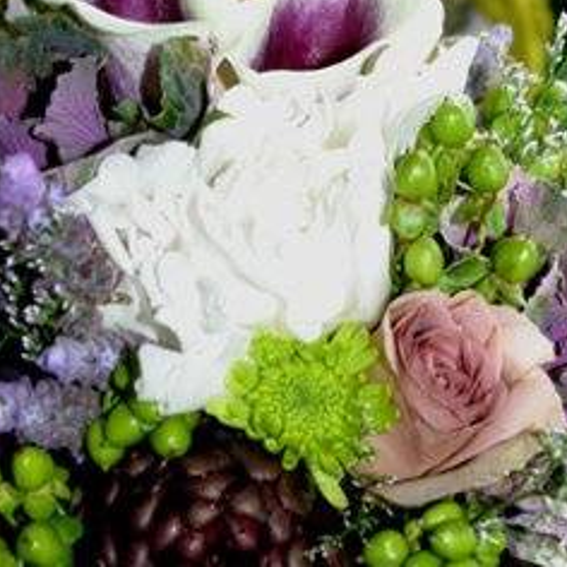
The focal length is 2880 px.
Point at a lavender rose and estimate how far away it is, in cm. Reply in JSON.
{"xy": [460, 395], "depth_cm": 77.1}
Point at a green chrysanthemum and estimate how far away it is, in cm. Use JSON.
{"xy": [311, 402], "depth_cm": 77.4}
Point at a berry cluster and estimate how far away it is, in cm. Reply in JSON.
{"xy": [464, 200], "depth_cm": 80.3}
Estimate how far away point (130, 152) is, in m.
0.790
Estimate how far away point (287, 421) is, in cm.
77.1
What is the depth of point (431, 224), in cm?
79.3
